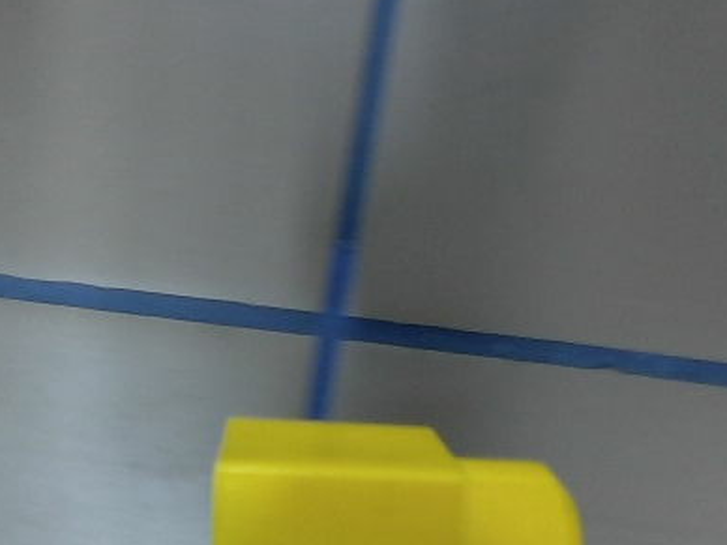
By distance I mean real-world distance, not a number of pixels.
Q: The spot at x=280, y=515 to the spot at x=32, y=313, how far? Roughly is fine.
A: 252 millimeters
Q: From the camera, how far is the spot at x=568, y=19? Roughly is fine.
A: 351 millimeters
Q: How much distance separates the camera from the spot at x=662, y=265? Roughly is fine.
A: 360 millimeters
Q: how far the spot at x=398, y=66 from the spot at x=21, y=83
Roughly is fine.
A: 147 millimeters
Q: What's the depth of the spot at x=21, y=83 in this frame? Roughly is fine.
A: 337 millimeters
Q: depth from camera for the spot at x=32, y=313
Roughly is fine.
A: 342 millimeters
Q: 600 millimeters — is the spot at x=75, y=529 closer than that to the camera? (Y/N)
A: Y
